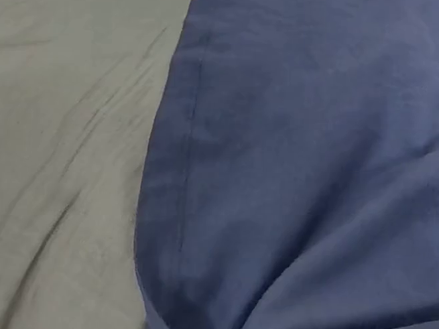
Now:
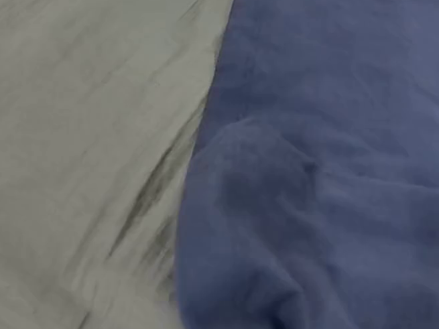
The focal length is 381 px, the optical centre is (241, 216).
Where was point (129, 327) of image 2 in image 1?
[143, 106]
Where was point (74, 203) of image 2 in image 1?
[105, 53]
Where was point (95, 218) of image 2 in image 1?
[119, 59]
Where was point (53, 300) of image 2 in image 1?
[90, 97]
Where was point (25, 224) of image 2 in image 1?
[70, 66]
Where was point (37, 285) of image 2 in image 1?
[79, 92]
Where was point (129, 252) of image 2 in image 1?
[143, 73]
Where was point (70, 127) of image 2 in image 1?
[99, 22]
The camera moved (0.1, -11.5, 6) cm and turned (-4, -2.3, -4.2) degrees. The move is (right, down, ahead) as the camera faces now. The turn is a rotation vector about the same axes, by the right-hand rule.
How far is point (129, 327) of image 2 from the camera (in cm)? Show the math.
Match in image 1: (143, 106)
Lens distortion: too large to triangulate
Depth ≈ 13.0 cm
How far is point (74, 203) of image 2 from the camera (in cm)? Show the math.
Match in image 1: (105, 53)
Lens distortion: too large to triangulate
Depth ≈ 14.7 cm
